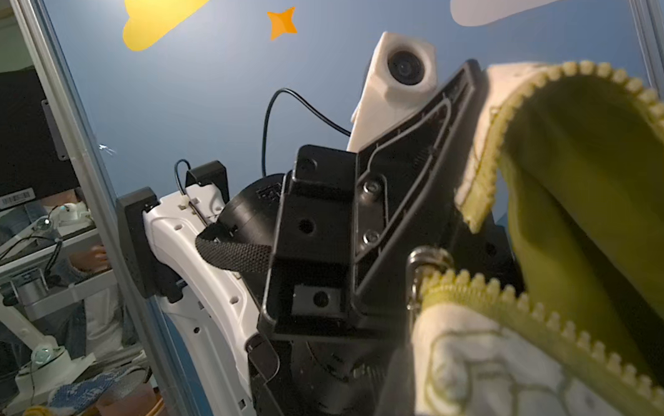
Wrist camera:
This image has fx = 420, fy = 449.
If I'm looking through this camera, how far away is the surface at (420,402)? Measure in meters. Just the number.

0.076

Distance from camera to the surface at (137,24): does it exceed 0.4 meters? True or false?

true

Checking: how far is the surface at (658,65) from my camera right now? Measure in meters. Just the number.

0.664

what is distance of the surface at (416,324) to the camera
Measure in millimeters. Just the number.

88

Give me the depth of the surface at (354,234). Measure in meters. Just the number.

0.159

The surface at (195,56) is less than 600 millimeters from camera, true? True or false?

false

